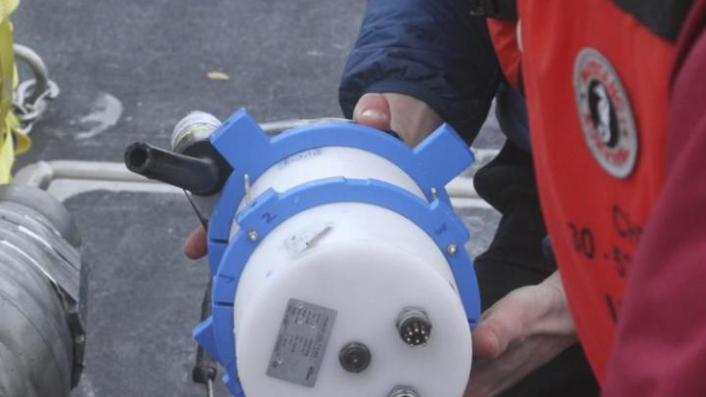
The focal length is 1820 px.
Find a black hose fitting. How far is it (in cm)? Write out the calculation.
Location: (178, 168)
Edge pixels: (125, 154), (225, 180)
Span in pixels = √((225 − 125)² + (180 − 154)²) = 103 px
Physical span ≈ 6.0 cm
Distance from the camera = focal length × physical span ÷ span in pixels = 1820 × 6.0 ÷ 103 = 106.0 cm
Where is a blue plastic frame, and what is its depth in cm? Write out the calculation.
Location: (309, 199)
Edge pixels: (213, 286), (452, 211)
Span in pixels = √((452 − 213)² + (286 − 211)²) = 250 px
Physical span ≈ 14.1 cm
Distance from the camera = focal length × physical span ÷ span in pixels = 1820 × 14.1 ÷ 250 = 102.6 cm
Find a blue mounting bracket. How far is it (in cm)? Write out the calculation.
Location: (320, 193)
Edge pixels: (208, 245), (472, 160)
Span in pixels = √((472 − 208)² + (245 − 160)²) = 277 px
Physical span ≈ 16.3 cm
Distance from the camera = focal length × physical span ÷ span in pixels = 1820 × 16.3 ÷ 277 = 107.1 cm
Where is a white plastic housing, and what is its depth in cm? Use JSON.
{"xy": [363, 309], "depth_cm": 98.0}
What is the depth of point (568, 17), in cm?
86.1
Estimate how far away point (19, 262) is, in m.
1.483
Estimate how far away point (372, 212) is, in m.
1.006
